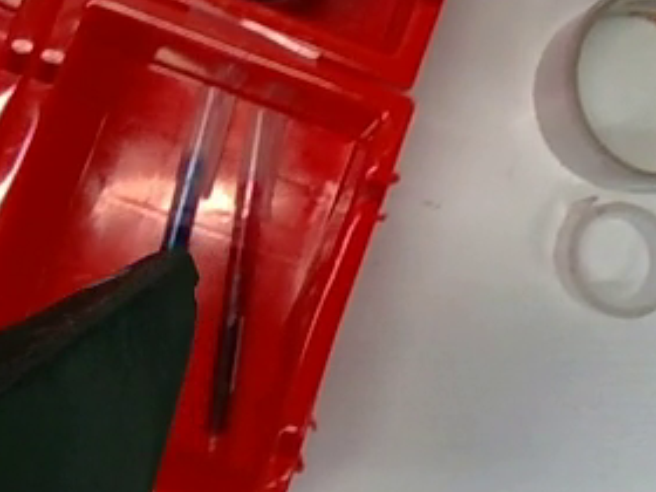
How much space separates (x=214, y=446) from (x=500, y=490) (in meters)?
0.121

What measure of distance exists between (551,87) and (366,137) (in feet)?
0.276

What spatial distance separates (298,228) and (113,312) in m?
0.261

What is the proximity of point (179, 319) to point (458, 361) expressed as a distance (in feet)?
0.847

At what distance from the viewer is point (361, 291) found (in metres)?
0.390

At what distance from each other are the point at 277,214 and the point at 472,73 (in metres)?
0.103

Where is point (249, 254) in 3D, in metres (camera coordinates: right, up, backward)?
(-0.030, -0.003, -0.383)

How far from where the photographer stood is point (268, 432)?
326 millimetres

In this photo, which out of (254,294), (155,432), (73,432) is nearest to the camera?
(73,432)

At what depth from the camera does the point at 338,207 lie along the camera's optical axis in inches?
13.83

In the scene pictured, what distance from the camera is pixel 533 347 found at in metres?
0.396

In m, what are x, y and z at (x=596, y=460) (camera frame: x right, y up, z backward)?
(0.118, -0.094, -0.398)

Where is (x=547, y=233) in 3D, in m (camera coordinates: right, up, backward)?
(0.096, 0.006, -0.396)

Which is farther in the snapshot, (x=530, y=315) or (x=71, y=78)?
(x=530, y=315)

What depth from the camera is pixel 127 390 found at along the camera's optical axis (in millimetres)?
130

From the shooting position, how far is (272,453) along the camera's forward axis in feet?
1.029

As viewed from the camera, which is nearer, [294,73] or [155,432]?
[155,432]

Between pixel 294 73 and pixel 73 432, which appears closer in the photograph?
pixel 73 432

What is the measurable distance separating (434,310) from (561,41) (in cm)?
12.7

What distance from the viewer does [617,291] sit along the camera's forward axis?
1.292 ft

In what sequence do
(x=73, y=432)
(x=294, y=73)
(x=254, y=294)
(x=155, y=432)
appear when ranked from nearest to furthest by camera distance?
1. (x=73, y=432)
2. (x=155, y=432)
3. (x=294, y=73)
4. (x=254, y=294)

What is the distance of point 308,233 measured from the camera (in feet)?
1.265

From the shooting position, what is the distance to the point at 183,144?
1.247ft
